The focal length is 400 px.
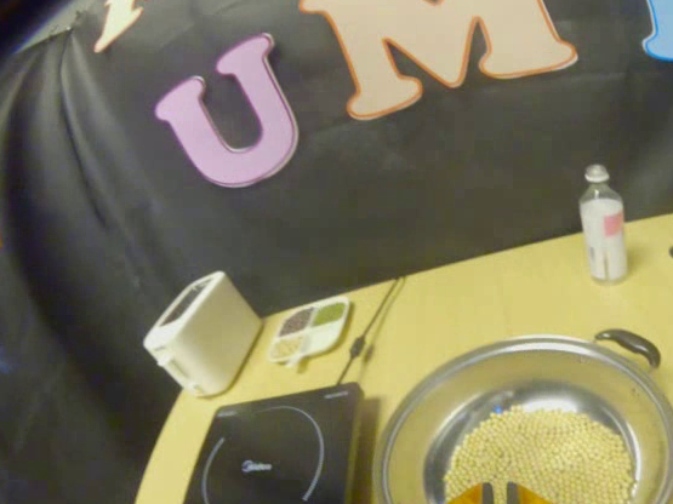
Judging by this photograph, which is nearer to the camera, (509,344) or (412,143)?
(509,344)

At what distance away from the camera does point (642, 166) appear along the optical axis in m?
0.506

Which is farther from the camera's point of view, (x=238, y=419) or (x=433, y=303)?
(x=433, y=303)

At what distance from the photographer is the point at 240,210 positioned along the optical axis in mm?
745

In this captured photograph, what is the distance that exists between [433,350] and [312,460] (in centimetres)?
25.4

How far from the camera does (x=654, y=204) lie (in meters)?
0.533

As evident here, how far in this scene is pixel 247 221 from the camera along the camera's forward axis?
75.3 centimetres

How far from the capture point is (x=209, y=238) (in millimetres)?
795

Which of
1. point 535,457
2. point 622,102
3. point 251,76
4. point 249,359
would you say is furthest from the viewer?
point 249,359

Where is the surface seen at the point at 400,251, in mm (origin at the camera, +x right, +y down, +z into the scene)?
(119, -1, 720)

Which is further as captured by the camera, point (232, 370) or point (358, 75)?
point (232, 370)

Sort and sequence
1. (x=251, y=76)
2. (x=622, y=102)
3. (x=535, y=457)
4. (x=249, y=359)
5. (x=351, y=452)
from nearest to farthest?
(x=535, y=457), (x=351, y=452), (x=622, y=102), (x=251, y=76), (x=249, y=359)

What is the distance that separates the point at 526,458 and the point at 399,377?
0.235 meters

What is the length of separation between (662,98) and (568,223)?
1.055ft

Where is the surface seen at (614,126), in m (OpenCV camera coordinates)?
(0.412, -0.261, 0.488)

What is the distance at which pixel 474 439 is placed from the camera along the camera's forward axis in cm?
35.7

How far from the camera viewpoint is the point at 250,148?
67.5 cm

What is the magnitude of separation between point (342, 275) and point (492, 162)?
1.217 feet

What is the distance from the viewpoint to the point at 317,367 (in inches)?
24.49

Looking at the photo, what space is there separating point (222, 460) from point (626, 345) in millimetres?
531

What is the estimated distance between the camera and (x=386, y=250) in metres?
0.723

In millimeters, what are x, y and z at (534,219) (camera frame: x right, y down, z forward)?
(341, -74, 623)

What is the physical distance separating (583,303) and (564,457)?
0.271m
